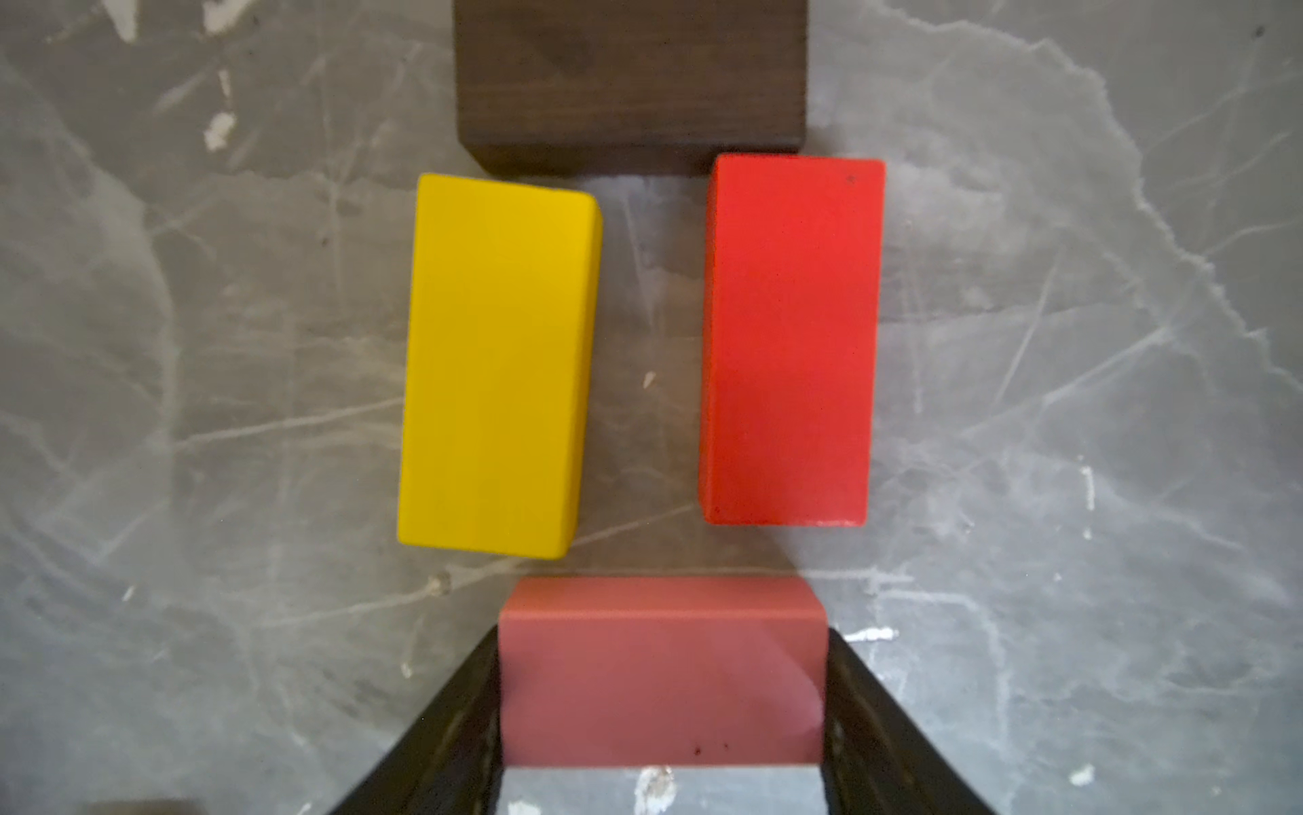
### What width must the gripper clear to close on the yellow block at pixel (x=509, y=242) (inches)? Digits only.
1.2

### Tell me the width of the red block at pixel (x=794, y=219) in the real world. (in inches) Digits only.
1.2

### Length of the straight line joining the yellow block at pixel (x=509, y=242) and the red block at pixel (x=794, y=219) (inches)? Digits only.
1.9

